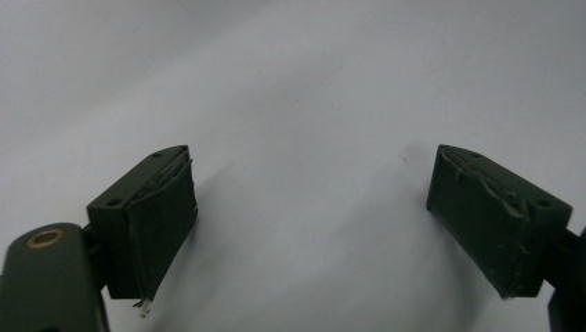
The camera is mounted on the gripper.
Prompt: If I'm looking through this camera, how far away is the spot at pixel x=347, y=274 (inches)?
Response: 3.7 inches

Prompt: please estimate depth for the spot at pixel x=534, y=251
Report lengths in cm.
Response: 6.0 centimeters

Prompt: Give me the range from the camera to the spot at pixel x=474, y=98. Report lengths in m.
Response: 0.122 meters

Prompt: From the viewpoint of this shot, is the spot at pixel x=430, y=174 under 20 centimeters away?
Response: Yes

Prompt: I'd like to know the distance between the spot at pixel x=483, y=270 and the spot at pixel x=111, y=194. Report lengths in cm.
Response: 8.7 centimeters

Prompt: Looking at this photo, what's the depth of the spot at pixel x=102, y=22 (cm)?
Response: 14.6 centimeters

